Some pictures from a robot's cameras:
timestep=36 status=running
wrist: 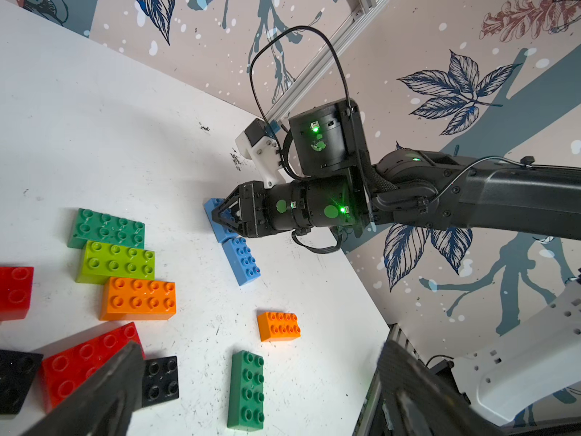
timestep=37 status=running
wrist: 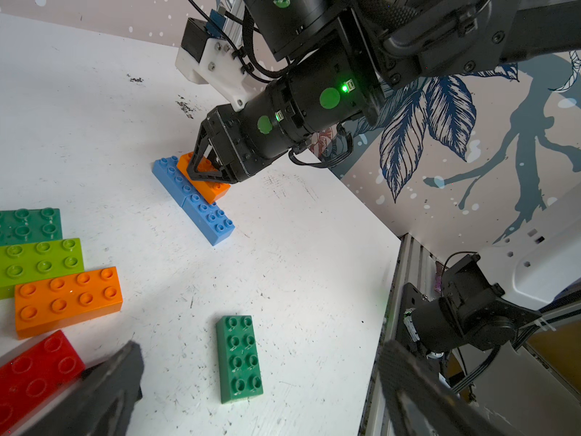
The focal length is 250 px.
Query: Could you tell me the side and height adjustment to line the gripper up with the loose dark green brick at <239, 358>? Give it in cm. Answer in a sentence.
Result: The sideways and vertical offset from the gripper's axis to the loose dark green brick at <239, 358> is 1.8 cm to the left and 11.6 cm down.
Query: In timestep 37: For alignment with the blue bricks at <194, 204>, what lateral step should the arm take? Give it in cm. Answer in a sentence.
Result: The left/right gap between the gripper fingers and the blue bricks at <194, 204> measures 8.2 cm to the left.
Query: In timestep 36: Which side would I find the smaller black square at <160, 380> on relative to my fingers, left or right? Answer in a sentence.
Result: The smaller black square at <160, 380> lies to the gripper's left.
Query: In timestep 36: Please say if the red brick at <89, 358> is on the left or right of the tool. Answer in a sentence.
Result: The lateral correction needed for the red brick at <89, 358> is to the left.
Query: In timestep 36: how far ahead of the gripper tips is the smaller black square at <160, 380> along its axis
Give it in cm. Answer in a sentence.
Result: The approach-axis offset between the TCP and the smaller black square at <160, 380> is 6.3 cm.
